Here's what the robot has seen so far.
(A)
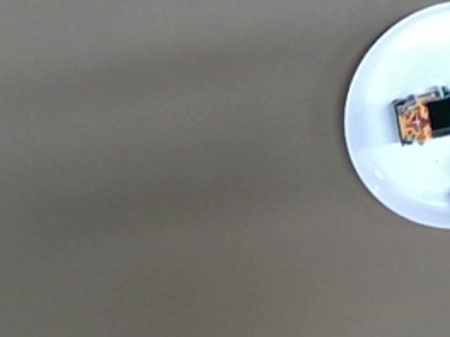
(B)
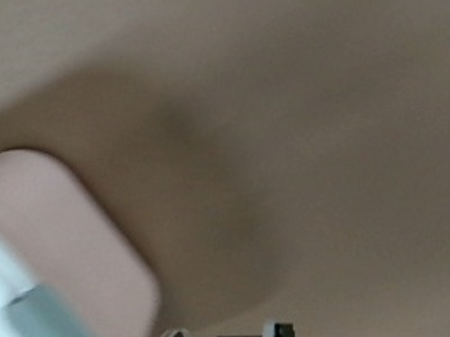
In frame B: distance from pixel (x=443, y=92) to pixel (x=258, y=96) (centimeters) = 13.4
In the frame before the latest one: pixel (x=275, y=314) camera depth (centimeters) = 59.2
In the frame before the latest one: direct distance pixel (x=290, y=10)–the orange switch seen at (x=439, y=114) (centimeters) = 14.1
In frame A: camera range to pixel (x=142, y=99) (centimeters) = 54.6
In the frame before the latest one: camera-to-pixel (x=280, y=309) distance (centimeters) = 58.9
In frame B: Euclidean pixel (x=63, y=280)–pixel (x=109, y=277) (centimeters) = 6.1
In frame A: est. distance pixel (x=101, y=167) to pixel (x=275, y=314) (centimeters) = 19.9
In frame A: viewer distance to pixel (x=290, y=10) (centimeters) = 51.1
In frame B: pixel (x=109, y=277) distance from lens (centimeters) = 52.1
